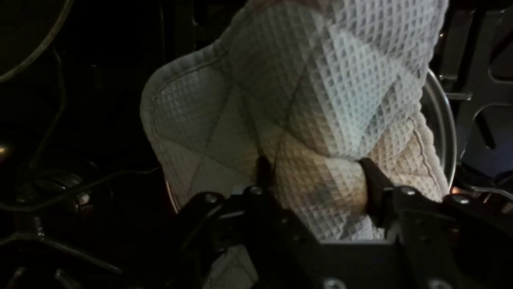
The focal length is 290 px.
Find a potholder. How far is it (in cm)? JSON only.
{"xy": [312, 88], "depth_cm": 12.6}
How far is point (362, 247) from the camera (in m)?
0.094
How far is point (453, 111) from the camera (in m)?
0.221
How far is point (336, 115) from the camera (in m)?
0.130
